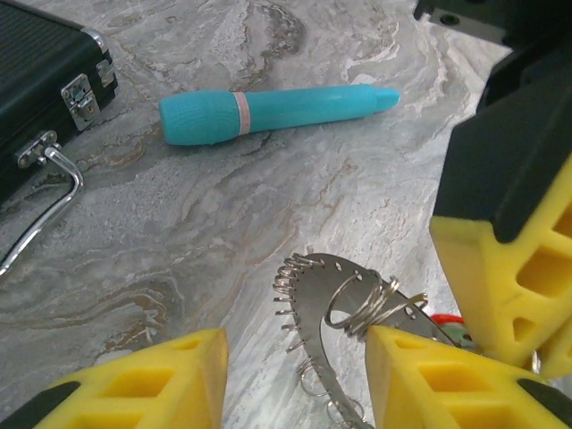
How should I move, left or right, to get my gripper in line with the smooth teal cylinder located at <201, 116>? left
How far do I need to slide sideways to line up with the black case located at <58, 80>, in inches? 6.8 to the left
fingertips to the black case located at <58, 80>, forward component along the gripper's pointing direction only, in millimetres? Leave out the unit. 198
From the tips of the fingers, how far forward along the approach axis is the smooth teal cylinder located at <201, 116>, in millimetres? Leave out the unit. 216
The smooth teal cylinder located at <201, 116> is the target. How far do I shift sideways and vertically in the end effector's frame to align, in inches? 2.9 to the left, 0.9 up
